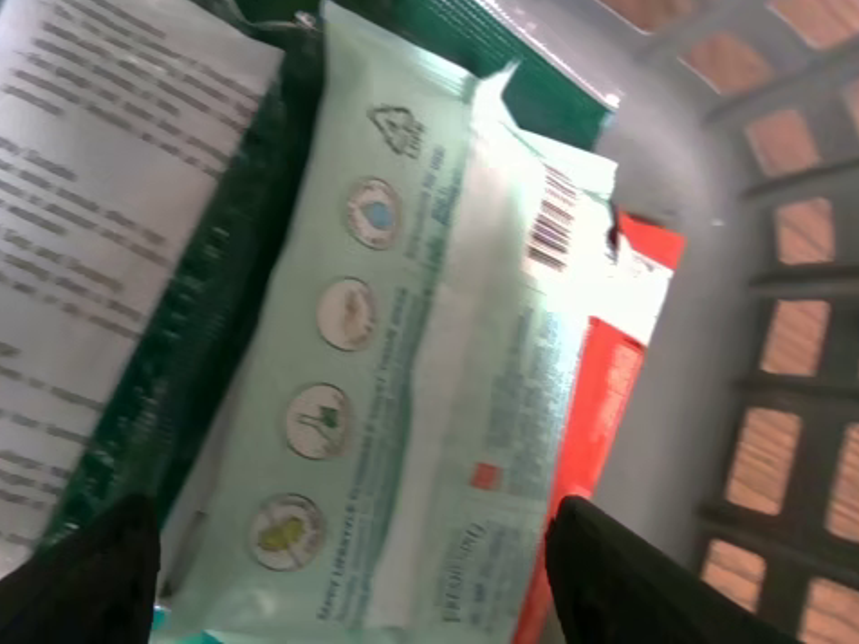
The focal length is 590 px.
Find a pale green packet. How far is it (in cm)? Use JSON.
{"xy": [278, 579], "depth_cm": 10.2}
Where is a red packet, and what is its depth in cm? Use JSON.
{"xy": [652, 246], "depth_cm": 15.6}
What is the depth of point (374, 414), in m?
0.111
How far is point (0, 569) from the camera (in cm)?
10.5
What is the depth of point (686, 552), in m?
0.153
